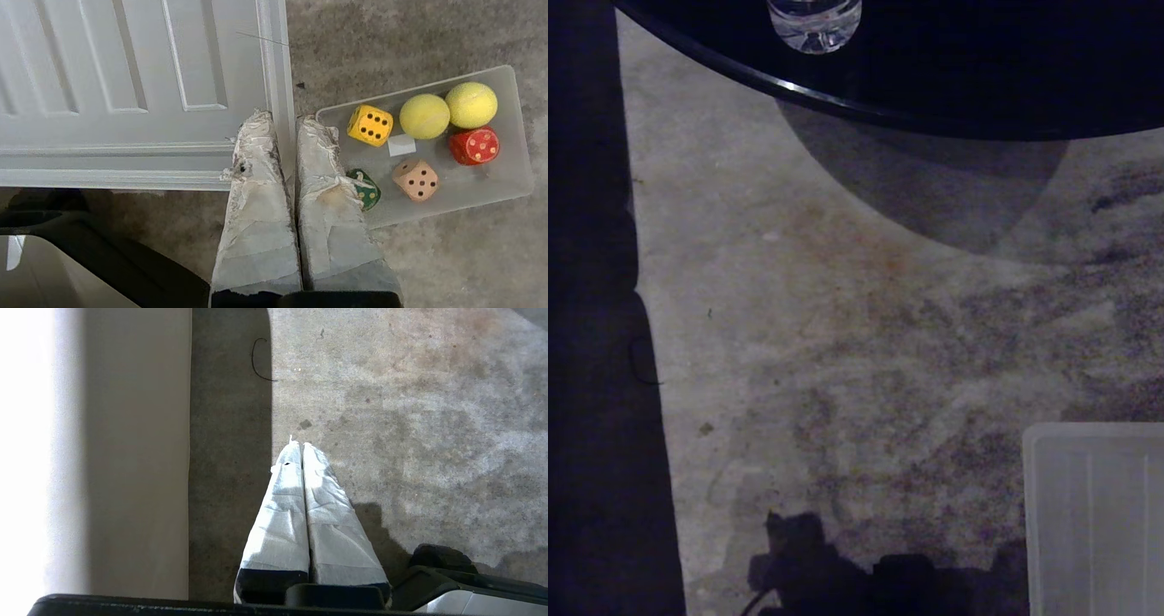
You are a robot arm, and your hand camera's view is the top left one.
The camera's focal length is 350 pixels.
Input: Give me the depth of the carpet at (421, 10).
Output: Estimated at 21.4 inches.
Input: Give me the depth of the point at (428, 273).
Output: Estimated at 23.6 inches.
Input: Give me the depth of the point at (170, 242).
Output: Estimated at 23.1 inches.
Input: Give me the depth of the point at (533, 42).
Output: Estimated at 21.7 inches.
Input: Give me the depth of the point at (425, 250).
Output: Estimated at 23.3 inches.
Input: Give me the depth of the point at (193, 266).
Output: Estimated at 23.3 inches.
